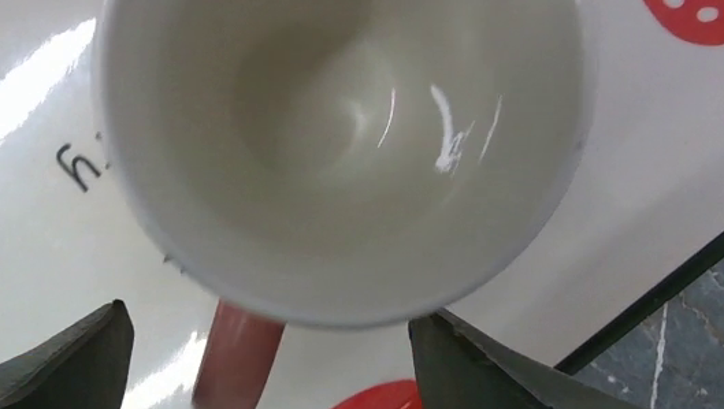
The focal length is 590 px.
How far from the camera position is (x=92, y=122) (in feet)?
0.62

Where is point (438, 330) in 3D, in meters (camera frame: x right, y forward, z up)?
(0.016, 0.128, -0.027)

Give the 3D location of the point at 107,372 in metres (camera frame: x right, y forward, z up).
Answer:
(-0.055, 0.119, -0.036)

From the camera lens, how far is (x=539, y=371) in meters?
0.10

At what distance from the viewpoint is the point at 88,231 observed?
0.634 feet

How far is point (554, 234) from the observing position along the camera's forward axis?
215 mm

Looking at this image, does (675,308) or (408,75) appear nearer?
(408,75)

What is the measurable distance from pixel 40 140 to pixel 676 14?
21.2 centimetres

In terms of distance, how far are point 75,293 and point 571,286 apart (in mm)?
174

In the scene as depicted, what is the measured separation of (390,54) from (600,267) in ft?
0.34

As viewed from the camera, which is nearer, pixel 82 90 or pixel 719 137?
pixel 82 90

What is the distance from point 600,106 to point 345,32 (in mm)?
89

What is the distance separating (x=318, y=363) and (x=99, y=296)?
0.268 feet

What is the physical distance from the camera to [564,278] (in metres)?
0.22

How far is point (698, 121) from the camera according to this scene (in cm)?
21.6

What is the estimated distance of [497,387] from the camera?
0.312 ft

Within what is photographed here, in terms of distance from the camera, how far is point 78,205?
0.629ft

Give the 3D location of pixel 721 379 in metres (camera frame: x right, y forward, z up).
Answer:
(0.132, 0.235, -0.066)

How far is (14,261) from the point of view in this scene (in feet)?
0.62

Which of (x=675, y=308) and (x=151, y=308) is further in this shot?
(x=675, y=308)
